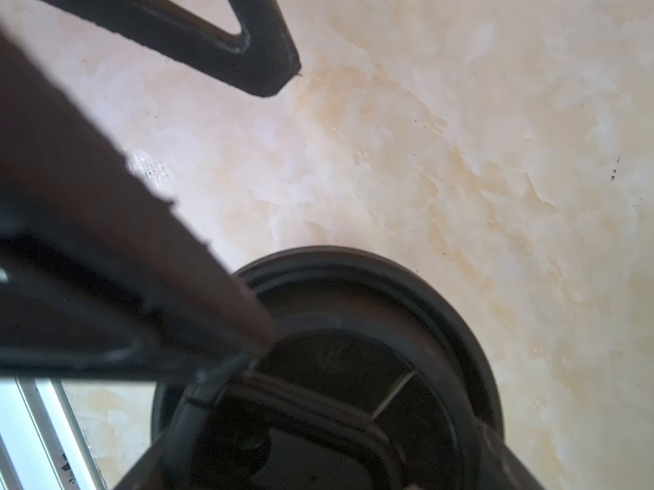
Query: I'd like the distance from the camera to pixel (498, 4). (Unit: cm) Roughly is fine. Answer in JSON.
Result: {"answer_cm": 22}
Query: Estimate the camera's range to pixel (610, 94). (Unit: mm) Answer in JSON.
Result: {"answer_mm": 229}
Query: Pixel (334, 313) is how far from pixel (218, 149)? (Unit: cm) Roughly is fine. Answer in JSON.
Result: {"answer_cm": 17}
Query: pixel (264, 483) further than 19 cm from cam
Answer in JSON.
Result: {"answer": false}
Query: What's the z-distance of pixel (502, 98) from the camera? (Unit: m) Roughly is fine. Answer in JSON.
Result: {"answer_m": 0.23}
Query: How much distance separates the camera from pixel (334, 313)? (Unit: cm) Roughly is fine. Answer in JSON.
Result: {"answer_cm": 8}
